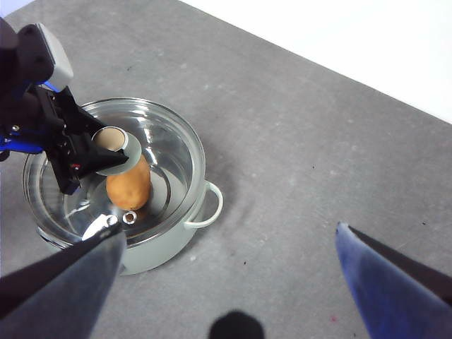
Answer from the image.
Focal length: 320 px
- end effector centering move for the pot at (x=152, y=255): Left: 0.107 m; down: 0.193 m.
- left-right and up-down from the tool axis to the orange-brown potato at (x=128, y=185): Left: 0.145 m; down: 0.114 m.
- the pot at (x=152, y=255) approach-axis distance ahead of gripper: 0.244 m.
